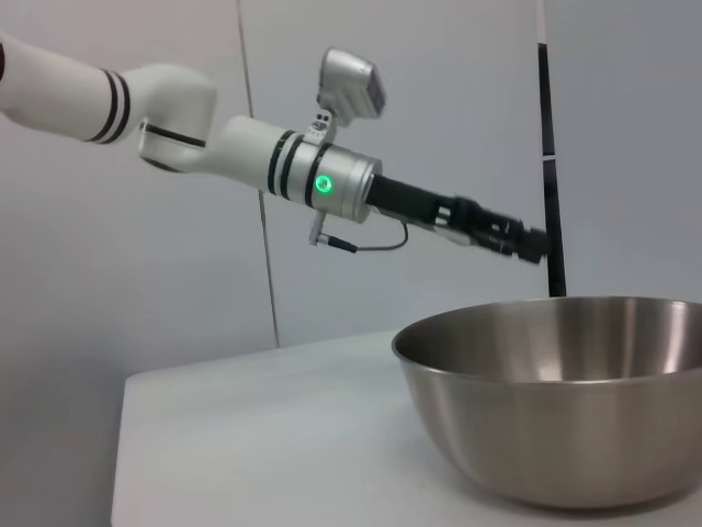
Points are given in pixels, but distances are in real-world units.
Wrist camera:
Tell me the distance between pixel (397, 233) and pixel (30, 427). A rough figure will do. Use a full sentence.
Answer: Pixel (397, 233) and pixel (30, 427) are 0.50 metres apart.
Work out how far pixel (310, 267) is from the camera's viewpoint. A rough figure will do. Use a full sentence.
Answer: Pixel (310, 267) has a depth from the camera of 0.85 metres.
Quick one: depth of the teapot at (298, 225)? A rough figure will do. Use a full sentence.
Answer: I can't tell, because I don't see any teapot.
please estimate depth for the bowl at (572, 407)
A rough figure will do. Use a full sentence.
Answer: The bowl at (572, 407) is at a depth of 0.33 metres.
